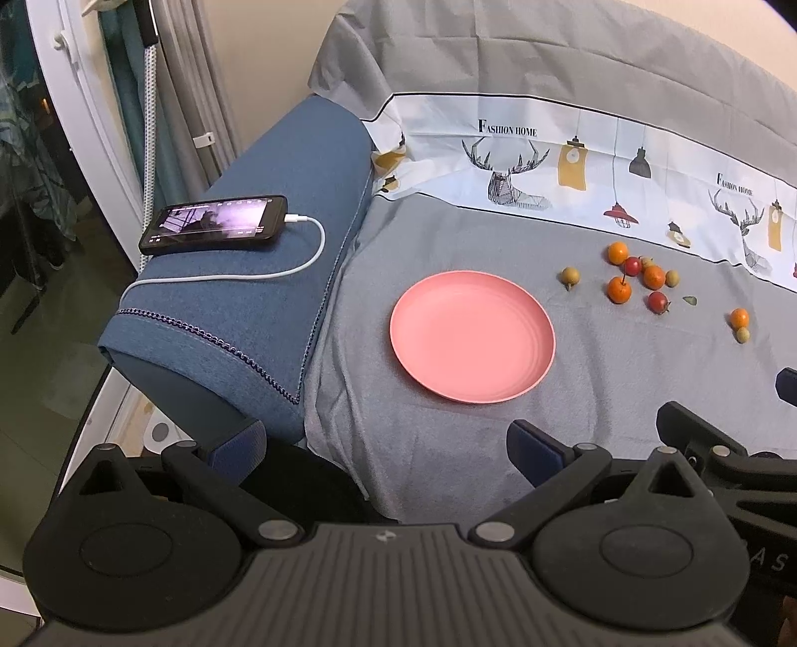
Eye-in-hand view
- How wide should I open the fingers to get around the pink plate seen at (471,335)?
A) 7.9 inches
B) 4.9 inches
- A
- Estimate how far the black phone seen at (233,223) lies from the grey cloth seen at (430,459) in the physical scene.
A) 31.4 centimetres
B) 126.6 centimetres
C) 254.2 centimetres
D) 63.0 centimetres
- A
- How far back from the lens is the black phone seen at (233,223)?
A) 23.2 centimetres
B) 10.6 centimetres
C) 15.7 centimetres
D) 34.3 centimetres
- D
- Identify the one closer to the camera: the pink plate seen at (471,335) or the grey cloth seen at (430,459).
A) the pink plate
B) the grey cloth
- B
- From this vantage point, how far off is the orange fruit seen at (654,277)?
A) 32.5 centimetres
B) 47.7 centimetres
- B
